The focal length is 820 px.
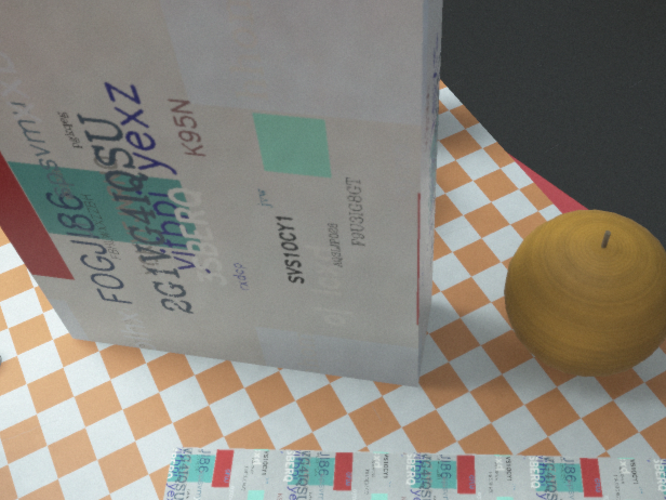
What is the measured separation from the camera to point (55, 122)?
1.022 ft

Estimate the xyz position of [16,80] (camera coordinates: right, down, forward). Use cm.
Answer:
(-11.2, -6.0, 29.7)

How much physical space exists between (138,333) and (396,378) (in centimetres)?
13.8

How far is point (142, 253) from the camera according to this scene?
373mm

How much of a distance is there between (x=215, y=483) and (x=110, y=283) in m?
0.108

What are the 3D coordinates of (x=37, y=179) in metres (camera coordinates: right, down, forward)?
(-0.122, -0.029, 0.343)

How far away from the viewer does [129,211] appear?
13.71 inches

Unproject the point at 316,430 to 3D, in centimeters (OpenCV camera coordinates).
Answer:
(-0.8, 9.1, 41.3)

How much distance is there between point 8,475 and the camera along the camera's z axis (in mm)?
412

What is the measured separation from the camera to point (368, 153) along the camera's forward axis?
28.9 cm

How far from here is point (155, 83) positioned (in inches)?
11.18

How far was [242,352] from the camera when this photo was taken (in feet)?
1.410

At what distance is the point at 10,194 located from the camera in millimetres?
356

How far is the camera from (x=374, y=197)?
1.010ft
